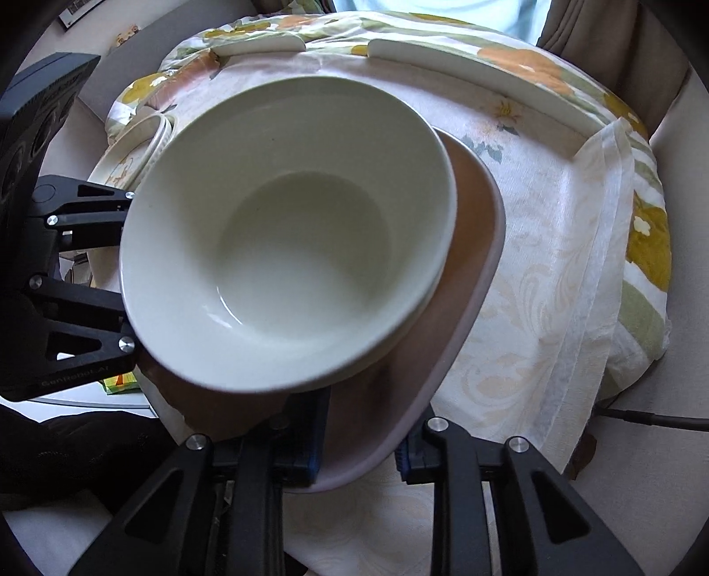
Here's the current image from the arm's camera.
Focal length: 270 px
What's the distance to the spot at pixel (432, 422) from the camera position?
(a) 40 mm
(b) 74 mm
(c) 12 mm
(d) 22 mm
=> (b) 74 mm
What's the distance to the spot at pixel (478, 434) from the camera position?
(a) 74 mm
(b) 112 mm
=> (b) 112 mm
What's the distance to the spot at pixel (490, 169) from the camera position?
(a) 161 mm
(b) 97 mm
=> (a) 161 mm
What's the distance to the spot at pixel (213, 463) from the camera position?
(a) 27 mm
(b) 58 mm
=> (b) 58 mm
What's the distance to the spot at pixel (495, 161) from the camera position?
(a) 37 mm
(b) 78 mm
(c) 163 mm
(d) 341 mm
=> (c) 163 mm
What's the distance to the spot at pixel (498, 270) from the camera position?
(a) 138 mm
(b) 34 mm
(c) 69 mm
(d) 17 mm
=> (a) 138 mm
What depth would a depth sensor at the camera report for the spot at pixel (478, 88)?
(a) 185 mm
(b) 352 mm
=> (a) 185 mm
